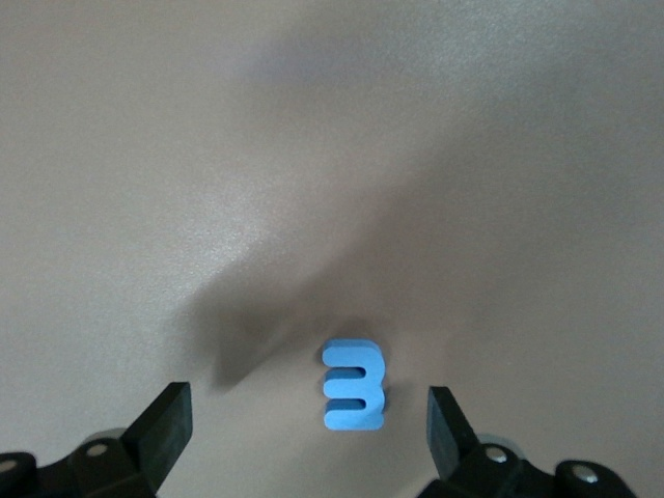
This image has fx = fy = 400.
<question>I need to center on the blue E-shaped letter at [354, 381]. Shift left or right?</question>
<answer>right</answer>
